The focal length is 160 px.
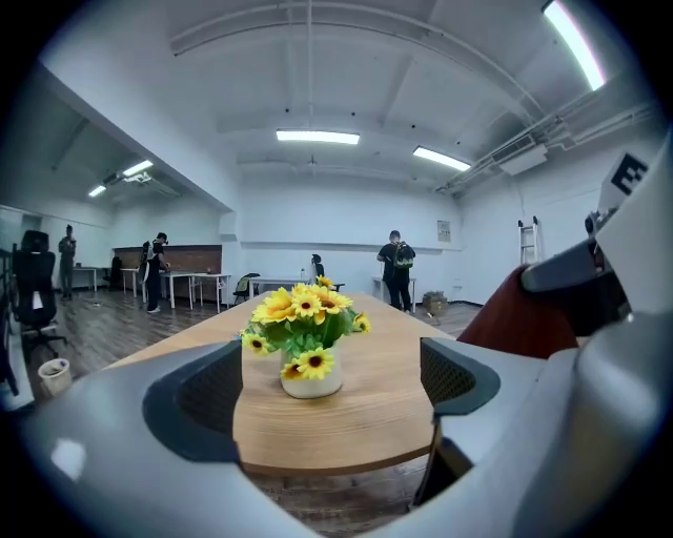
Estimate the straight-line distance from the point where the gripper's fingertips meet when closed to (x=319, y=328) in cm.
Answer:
8.7

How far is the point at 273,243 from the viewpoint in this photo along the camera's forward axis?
3272mm

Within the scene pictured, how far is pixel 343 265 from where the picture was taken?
3.444 meters

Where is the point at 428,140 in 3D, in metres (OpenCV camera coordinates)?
(1.654, -2.274, 2.192)

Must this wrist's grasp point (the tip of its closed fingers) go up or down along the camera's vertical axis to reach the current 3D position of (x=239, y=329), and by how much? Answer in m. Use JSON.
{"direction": "down", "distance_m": 0.141}

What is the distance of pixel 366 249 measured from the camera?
347.9 cm

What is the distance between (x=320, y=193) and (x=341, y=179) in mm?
600

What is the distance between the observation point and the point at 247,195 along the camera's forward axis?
309.8 centimetres

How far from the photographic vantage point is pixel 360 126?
2.081 metres

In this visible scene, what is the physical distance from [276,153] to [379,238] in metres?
2.820

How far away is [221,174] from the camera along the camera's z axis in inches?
87.72

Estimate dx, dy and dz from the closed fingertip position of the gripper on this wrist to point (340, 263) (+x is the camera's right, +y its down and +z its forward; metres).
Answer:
(0.058, -0.102, 3.326)

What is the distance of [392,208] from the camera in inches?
135.45

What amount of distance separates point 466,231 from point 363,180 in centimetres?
299.6

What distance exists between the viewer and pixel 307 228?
327.9cm

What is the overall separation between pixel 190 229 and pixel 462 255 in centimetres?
687.7

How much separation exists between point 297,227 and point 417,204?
2920 millimetres

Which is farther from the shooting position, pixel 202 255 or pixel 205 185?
pixel 202 255

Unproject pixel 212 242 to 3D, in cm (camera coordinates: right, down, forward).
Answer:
(-279.6, -52.5, 302.6)

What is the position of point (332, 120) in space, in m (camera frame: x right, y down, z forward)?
(-0.069, -2.333, 2.017)

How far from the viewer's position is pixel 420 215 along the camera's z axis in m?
3.509

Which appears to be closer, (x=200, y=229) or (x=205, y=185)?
(x=205, y=185)

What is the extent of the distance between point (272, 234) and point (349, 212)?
1.718 meters

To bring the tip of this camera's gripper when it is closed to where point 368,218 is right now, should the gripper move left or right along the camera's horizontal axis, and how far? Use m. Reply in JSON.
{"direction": "right", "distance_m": 0.687}

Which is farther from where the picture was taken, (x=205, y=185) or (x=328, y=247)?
(x=328, y=247)
